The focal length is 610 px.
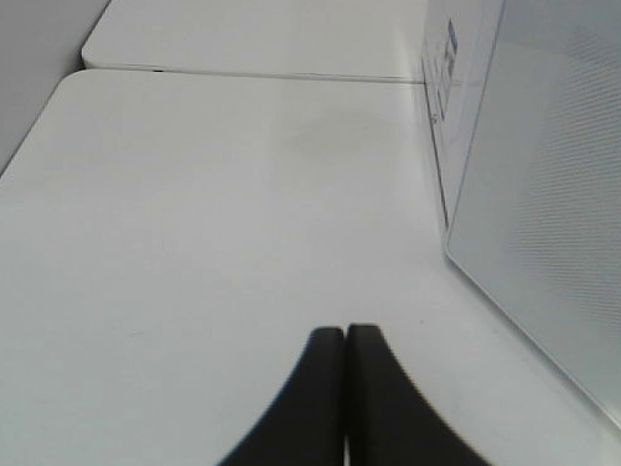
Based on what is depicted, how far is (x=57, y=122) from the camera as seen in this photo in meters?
0.54

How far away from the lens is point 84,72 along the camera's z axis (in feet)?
1.95

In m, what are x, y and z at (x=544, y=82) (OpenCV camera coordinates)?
(0.113, -0.073, 0.289)

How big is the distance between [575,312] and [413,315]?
0.11 metres

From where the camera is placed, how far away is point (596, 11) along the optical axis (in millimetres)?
249

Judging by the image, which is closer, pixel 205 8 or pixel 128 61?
pixel 128 61

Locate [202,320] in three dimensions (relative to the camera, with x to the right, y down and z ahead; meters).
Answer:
(-0.070, 0.057, 0.405)

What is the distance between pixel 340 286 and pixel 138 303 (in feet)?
0.44

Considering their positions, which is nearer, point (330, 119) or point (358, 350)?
point (358, 350)

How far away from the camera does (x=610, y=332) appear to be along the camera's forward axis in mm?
320

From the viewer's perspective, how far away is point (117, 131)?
535mm

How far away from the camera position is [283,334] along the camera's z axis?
39.8 centimetres

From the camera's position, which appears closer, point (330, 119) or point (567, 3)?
point (567, 3)

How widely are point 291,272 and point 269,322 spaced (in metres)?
0.04

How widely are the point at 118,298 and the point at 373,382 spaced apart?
1.154 ft

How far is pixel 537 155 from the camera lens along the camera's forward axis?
0.31m

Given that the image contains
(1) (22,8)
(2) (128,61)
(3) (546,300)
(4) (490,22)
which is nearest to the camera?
(4) (490,22)

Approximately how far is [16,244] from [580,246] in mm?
373

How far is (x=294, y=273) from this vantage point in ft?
1.41

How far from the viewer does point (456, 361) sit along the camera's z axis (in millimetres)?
384

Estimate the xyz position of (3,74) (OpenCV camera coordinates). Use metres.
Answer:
(-0.241, -0.125, 0.492)

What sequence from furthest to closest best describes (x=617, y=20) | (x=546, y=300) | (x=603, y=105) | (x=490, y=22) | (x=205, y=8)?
(x=205, y=8) → (x=546, y=300) → (x=490, y=22) → (x=603, y=105) → (x=617, y=20)

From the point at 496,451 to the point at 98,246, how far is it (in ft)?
0.98
